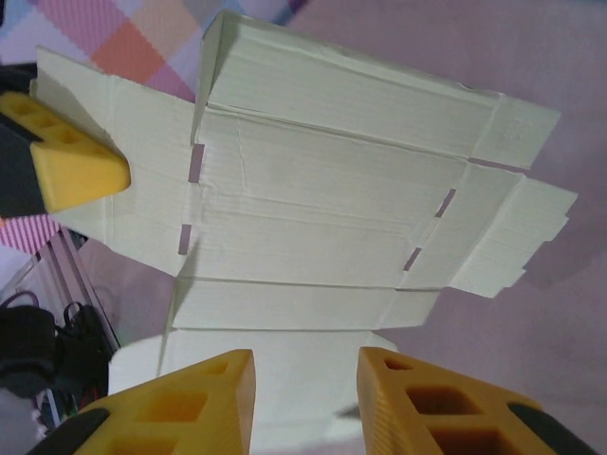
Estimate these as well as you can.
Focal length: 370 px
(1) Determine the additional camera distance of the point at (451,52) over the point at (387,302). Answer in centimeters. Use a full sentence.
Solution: The depth of the point at (451,52) minus the depth of the point at (387,302) comes out to 26 centimeters.
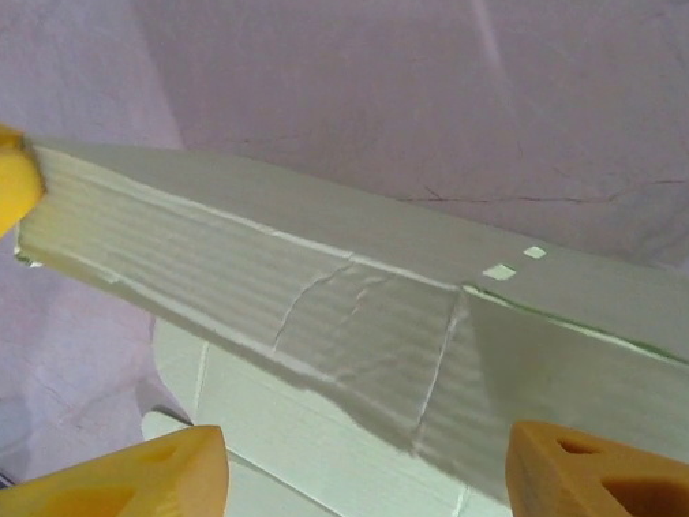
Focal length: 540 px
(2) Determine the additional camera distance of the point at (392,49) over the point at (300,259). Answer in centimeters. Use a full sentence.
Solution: The depth of the point at (392,49) minus the depth of the point at (300,259) comes out to 9 centimeters.
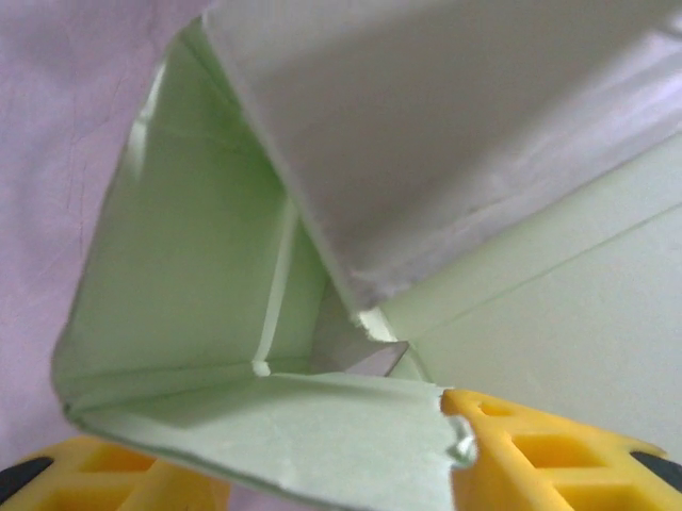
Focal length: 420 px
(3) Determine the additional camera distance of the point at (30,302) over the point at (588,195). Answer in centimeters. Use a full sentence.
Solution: The depth of the point at (30,302) minus the depth of the point at (588,195) comes out to 3 centimeters.
